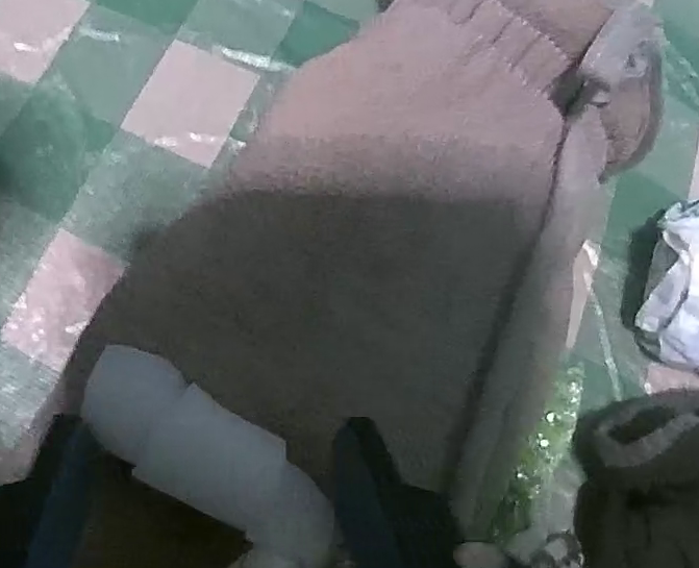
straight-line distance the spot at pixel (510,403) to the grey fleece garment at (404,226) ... 4.6 centimetres
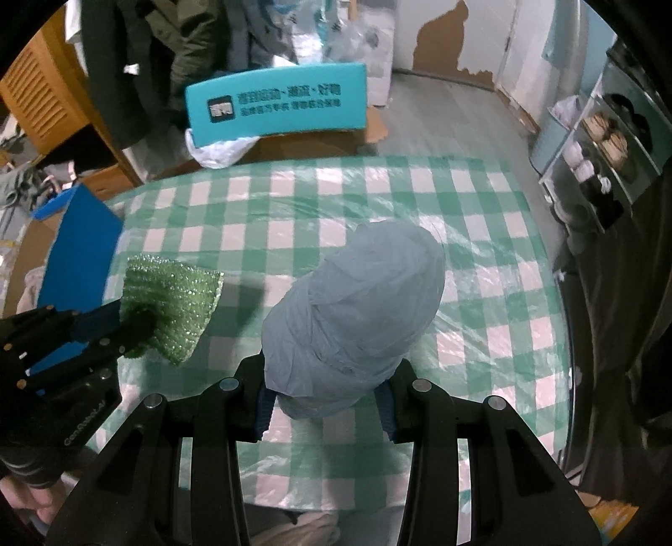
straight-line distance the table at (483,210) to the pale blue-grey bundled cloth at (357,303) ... 30.2 centimetres
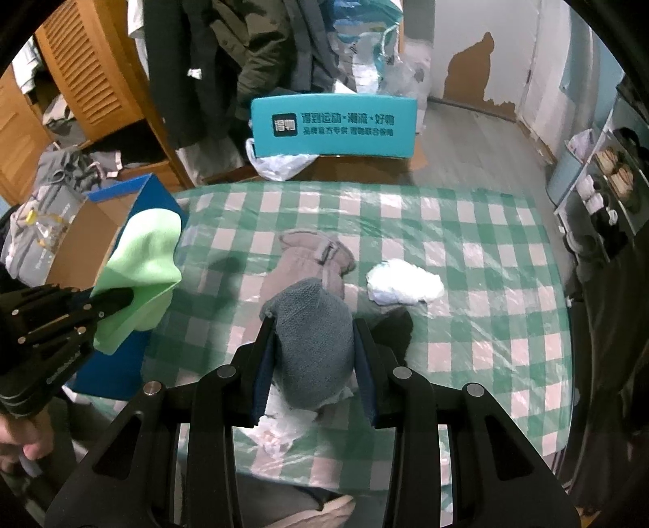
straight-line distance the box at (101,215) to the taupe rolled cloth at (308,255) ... 44.6 centimetres
